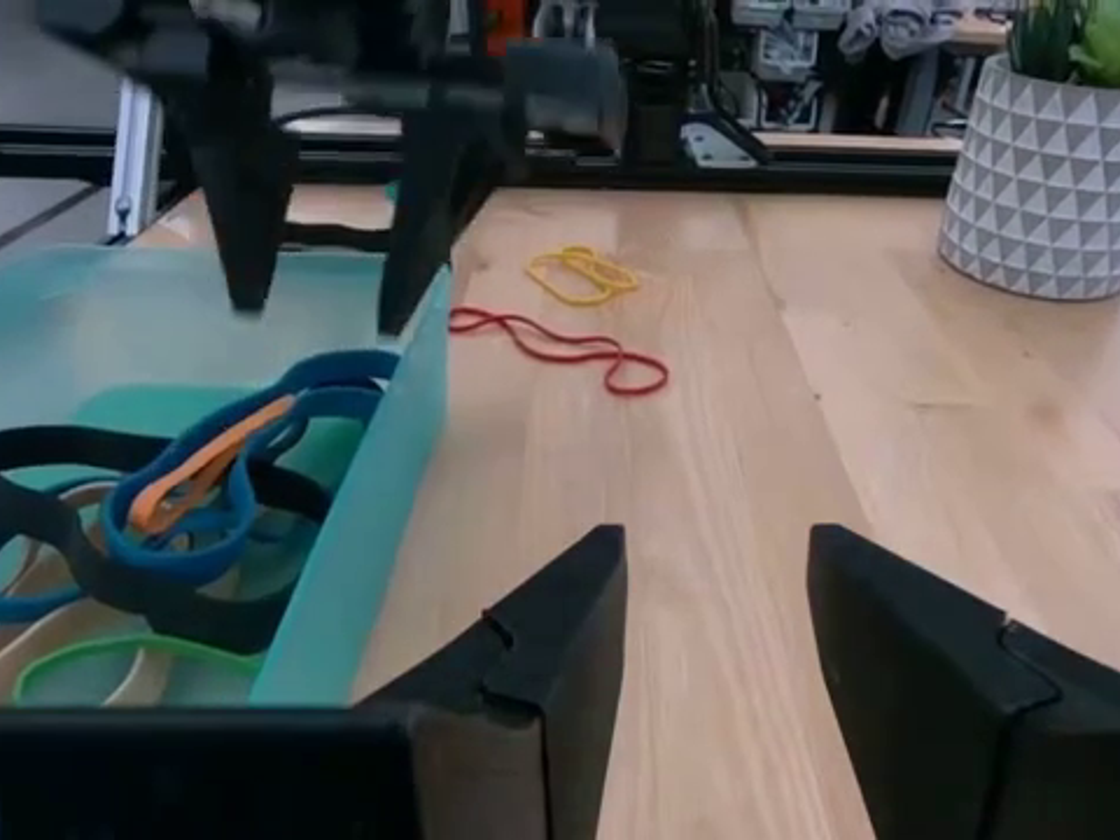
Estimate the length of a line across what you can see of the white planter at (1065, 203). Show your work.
Actual span ≈ 12.0 cm
Edges: (1041, 296), (1097, 89)
Apparent span = √((1097 - 1041)² + (296 - 89)²) = 214 px
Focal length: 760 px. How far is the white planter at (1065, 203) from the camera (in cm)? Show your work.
Distance = focal length · actual span / apparent span = 760 · 12.0 / 214 = 42.6 cm
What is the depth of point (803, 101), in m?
2.095
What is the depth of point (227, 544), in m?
0.228
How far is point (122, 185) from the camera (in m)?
0.509
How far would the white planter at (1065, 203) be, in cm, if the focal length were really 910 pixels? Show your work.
Distance = focal length · actual span / apparent span = 910 · 12.0 / 214 = 51.0 cm
